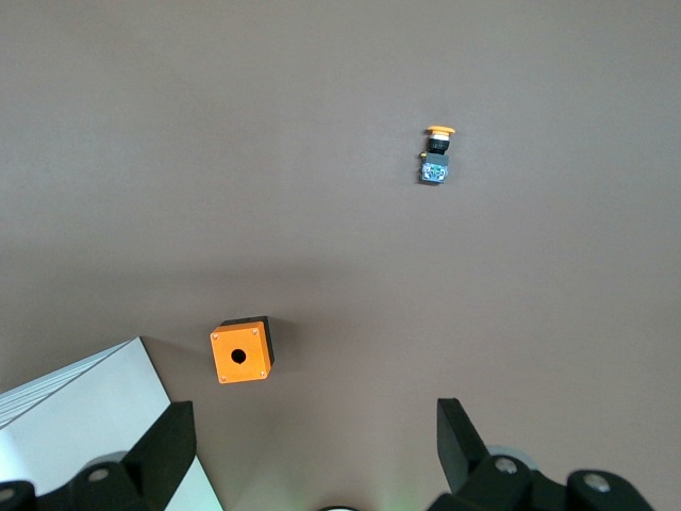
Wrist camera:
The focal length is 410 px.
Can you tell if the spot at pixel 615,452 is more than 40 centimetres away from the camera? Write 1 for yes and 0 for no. 1
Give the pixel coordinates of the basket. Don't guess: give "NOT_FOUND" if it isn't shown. NOT_FOUND
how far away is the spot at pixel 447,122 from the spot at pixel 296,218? 26.2 centimetres.
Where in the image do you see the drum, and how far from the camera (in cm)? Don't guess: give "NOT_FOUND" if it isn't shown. NOT_FOUND
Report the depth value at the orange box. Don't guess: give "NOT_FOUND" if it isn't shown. 61.0 centimetres.
